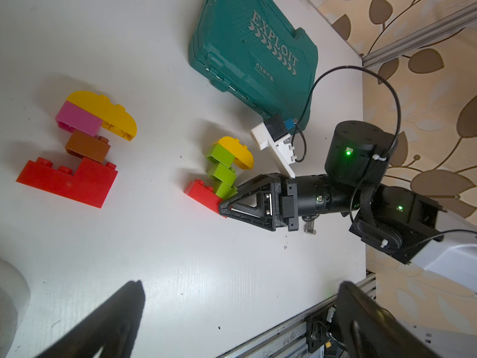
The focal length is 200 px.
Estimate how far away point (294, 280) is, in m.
0.420
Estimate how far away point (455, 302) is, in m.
0.543
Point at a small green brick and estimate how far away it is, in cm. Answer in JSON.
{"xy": [218, 155], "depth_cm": 27.8}
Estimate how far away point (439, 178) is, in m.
0.590
